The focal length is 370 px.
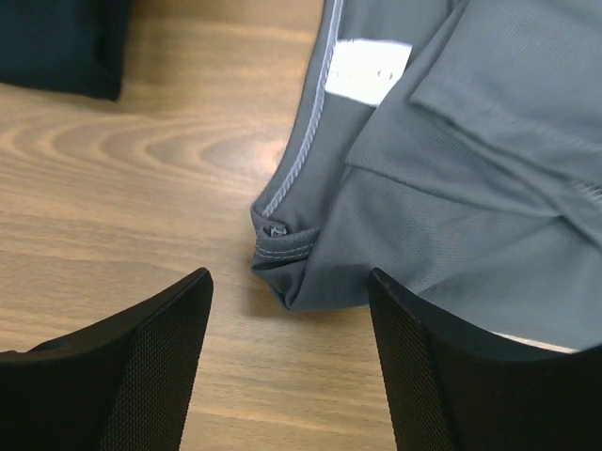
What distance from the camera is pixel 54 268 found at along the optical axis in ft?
0.622

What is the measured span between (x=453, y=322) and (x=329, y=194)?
91mm

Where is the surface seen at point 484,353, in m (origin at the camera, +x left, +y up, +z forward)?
(-0.032, -0.022, 0.065)

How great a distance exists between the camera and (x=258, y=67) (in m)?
0.166

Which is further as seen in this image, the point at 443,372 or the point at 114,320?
the point at 114,320

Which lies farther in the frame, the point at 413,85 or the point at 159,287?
the point at 159,287

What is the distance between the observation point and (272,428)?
18.5cm

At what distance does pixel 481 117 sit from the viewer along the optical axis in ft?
0.499

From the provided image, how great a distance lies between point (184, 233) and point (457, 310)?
0.434ft

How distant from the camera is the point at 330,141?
0.165m

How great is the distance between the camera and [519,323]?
16.2 centimetres

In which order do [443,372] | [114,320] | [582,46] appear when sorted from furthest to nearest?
[582,46] > [114,320] > [443,372]

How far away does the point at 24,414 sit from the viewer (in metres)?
0.055

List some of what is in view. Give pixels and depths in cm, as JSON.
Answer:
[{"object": "black shirt", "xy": [56, 47], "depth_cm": 12.4}]

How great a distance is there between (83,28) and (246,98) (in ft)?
0.221

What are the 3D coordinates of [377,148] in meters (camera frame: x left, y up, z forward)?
(-0.032, 0.035, 0.159)

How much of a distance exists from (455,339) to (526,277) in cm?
10.6

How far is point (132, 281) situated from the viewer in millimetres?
185
